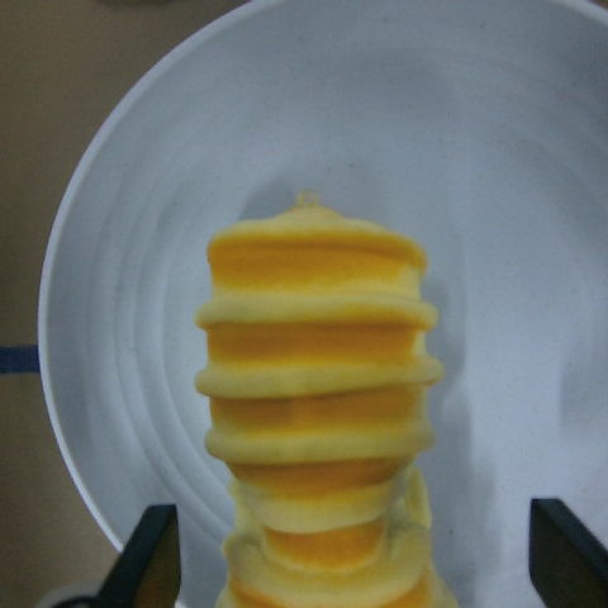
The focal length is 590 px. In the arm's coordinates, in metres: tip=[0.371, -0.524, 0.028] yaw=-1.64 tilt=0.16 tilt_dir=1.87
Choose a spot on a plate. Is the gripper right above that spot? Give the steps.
Plate: at (525, 136)
Where the gripper would land: (351, 520)
Error right in the image ≈ 0.047 m
Error up in the image ≈ 0.103 m
Image right, in the arm's axes = (cos(yaw), sin(yaw)) = (cos(-1.64), sin(-1.64)) = (-0.069, -0.998)
Image up, in the arm's axes = (-sin(yaw), cos(yaw)) = (0.998, -0.069)
Move = error right · image right + error up · image up = 0.047 · (-0.069, -0.998) + 0.103 · (0.998, -0.069) = (0.100, -0.054) m
New position = tip + move = (0.371, -0.524) + (0.100, -0.054) = (0.471, -0.578) m
Length of the move = √(0.100² + (-0.054)²) = 0.114 m
Lined up (within 0.02 m)? 0.114 ≥ 0.02, so no
